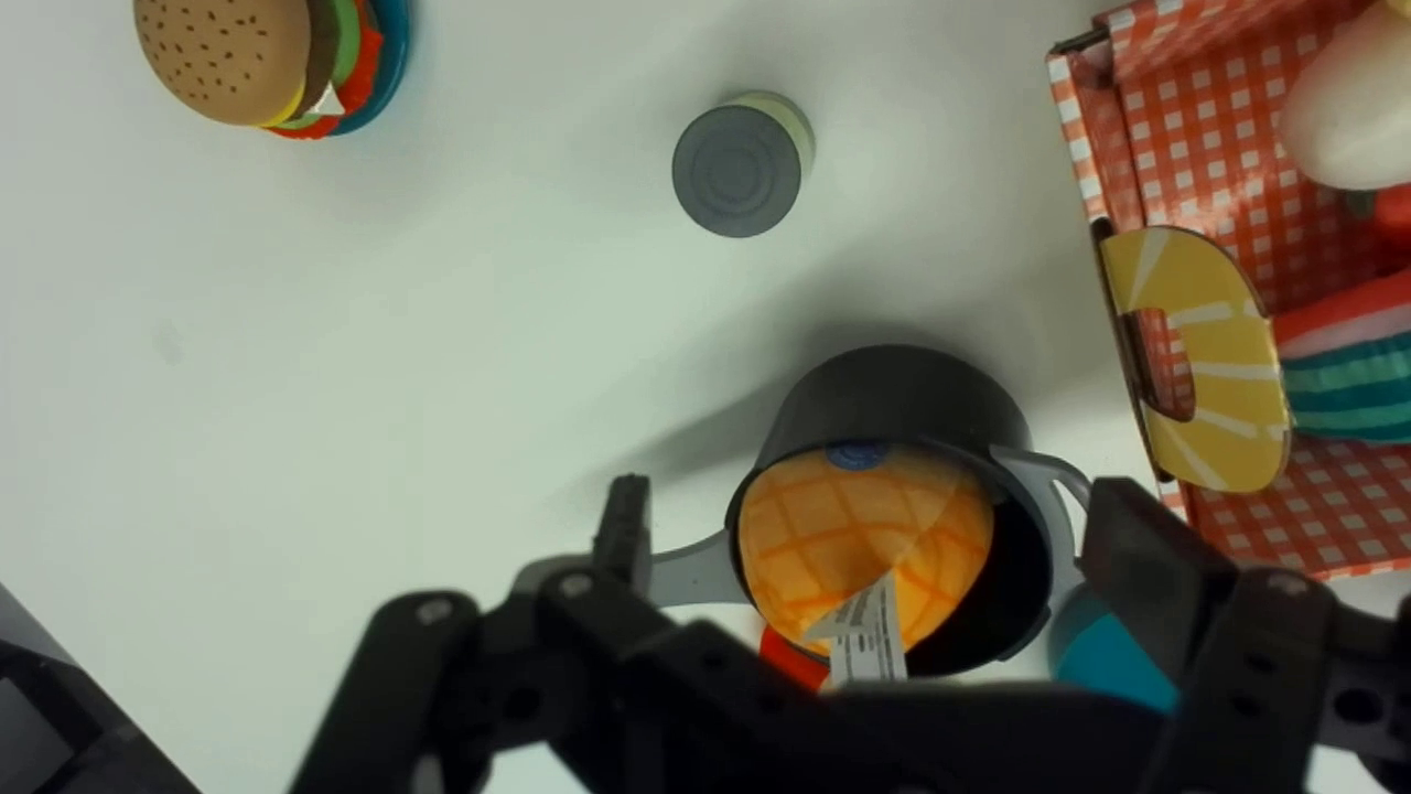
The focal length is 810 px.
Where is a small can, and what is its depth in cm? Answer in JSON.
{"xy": [735, 171], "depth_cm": 26.7}
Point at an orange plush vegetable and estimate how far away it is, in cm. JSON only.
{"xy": [860, 519], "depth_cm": 25.7}
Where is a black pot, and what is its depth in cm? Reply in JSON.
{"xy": [894, 390], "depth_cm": 29.1}
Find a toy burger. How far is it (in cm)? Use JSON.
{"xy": [227, 54], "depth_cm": 28.1}
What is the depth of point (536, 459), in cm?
40.8
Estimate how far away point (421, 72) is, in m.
0.337
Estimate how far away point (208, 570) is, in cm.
48.7
